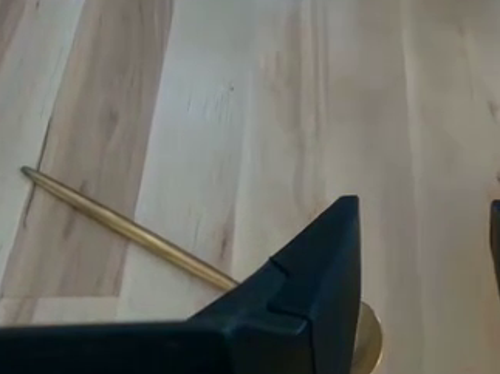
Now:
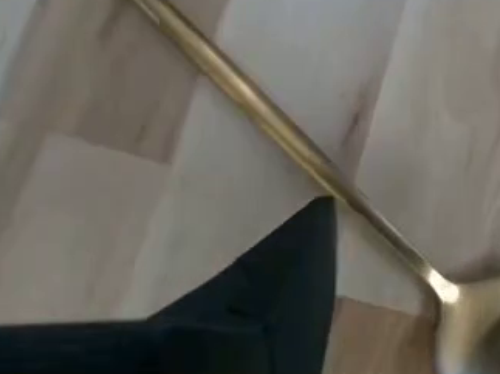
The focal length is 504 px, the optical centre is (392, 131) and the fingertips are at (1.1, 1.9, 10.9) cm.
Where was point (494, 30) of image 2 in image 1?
[291, 180]
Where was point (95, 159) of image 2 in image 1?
[71, 306]
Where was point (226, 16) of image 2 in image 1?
[138, 205]
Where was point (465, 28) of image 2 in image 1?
[276, 183]
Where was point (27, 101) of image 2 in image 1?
[21, 283]
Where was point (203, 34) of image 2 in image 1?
[127, 218]
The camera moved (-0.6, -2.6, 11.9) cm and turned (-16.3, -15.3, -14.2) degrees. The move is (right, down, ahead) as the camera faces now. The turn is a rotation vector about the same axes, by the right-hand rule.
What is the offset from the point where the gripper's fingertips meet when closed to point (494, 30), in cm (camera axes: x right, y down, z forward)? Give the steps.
Match in image 1: (291, 180)
Lens distortion: small
Corrected for the turn = (291, 180) rotated by (16.3, 15.3, 14.2) degrees = (435, 27)
Shift in x = 435 - 494 = -59 px
Pixels from centre = 435 - 392 = 43 px
Depth = (focal length * move right - pixels from centre * move ahead) / shift = (504 * (-0.6) - 43 * 11.9) / (-59) = (-302.4 - 511.7) / (-59) = -814.1 / (-59) = 13.8 cm
Right of the camera = (x - centre x) * depth / focal length = (494 - 392) * 13.8 / 504 = 2.8 cm
Down from the camera = (y - centre y) * depth / focal length = (30 - 131) * 13.8 / 504 = -2.8 cm
Offset = (right, down, depth) - fingertips = (2.8, -2.8, 13.8) - (1.1, 1.9, 10.9) = (1.7, -4.7, 2.9) cm
Would closing now pinch that exact spot? no
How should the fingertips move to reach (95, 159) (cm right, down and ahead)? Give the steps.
Match in image 1: (71, 306)
Lens distortion: small
Corrected for the turn = (71, 306) rotated by (16.3, 15.3, 14.2) degrees = (232, 90)
Shift in x = 232 - 95 = 137 px
Pixels from centre = 232 - 392 = -160 px
Depth = (focal length * move right - pixels from centre * move ahead) / shift = (504 * (-0.6) - (-160) * 11.9) / 137 = (-302.4 - (-1904)) / 137 = 1601.6 / 137 = 11.7 cm
Right of the camera = (x - centre x) * depth / focal length = (95 - 392) * 11.7 / 504 = -6.9 cm
Down from the camera = (y - centre y) * depth / focal length = (159 - 131) * 11.7 / 504 = 0.6 cm
Offset = (right, down, depth) - fingertips = (-6.9, 0.6, 11.7) - (1.1, 1.9, 10.9) = (-8.0, -1.3, 0.8) cm
Would closing now pinch that exact spot? no
